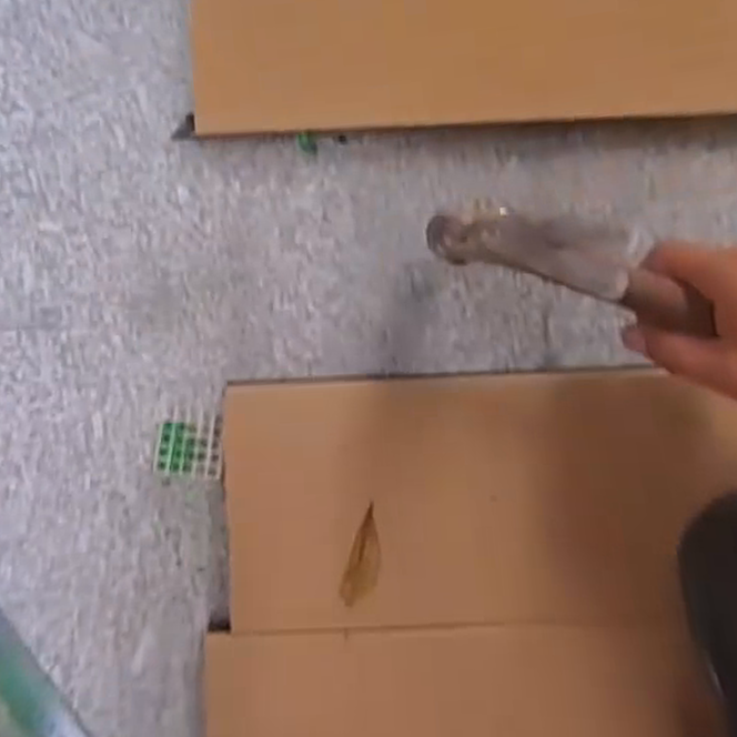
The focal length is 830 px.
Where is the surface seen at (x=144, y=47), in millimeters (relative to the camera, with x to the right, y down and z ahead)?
(-143, -206, 492)

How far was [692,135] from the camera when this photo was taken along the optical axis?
0.529 m

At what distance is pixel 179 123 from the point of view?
50.3 cm

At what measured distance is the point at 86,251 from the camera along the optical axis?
0.516m

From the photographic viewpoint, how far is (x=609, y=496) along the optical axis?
0.561m

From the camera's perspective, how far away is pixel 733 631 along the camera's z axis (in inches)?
20.89

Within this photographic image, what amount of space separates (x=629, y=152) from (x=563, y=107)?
0.051 m

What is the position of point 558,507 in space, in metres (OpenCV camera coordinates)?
(0.114, 0.077, 0.561)

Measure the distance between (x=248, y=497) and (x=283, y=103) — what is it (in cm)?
24.1

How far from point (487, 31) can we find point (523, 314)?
0.182 metres

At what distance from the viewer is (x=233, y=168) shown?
1.679 ft

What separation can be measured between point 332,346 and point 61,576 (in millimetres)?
224

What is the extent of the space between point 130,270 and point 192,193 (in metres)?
0.063

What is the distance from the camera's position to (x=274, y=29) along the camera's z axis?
49.5cm

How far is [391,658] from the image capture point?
1.827ft

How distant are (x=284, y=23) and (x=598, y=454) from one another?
1.093 feet

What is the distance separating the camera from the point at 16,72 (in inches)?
19.25

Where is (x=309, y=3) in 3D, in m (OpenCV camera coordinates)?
(-0.037, -0.236, 0.499)
